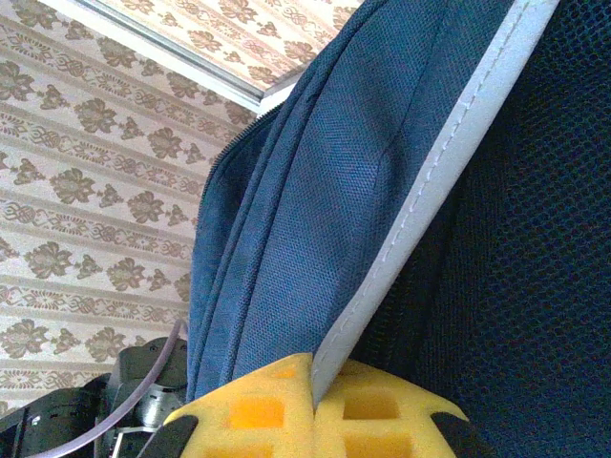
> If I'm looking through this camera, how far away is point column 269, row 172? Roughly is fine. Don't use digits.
five inches
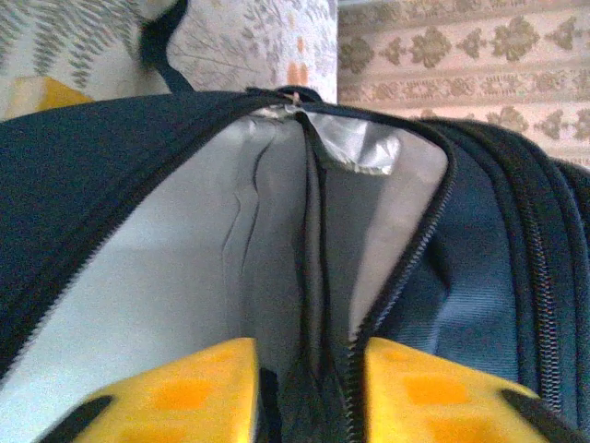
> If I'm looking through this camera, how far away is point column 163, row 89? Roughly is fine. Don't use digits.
ten inches
